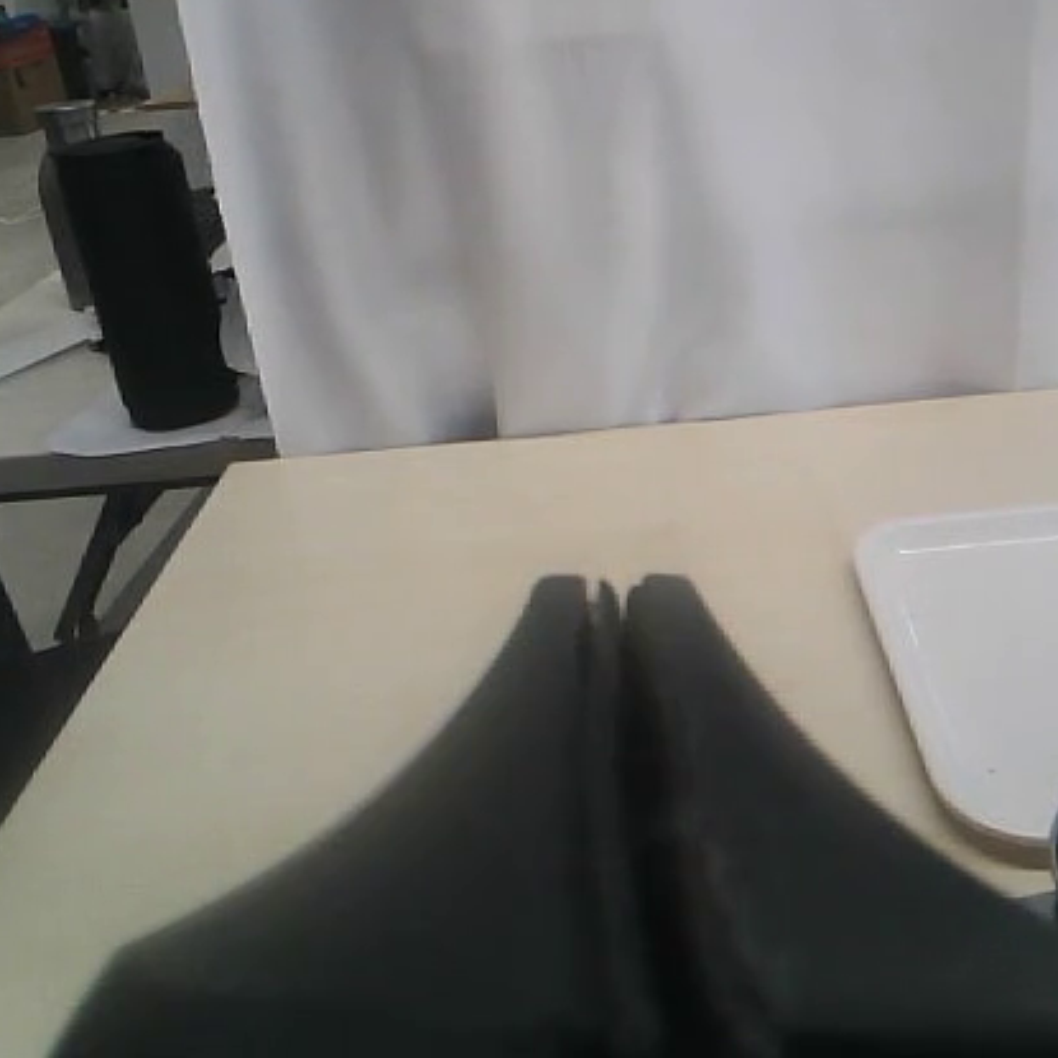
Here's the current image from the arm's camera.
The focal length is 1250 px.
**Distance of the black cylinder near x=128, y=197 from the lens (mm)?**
820 millimetres.

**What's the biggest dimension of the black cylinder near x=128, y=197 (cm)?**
19.9 centimetres.

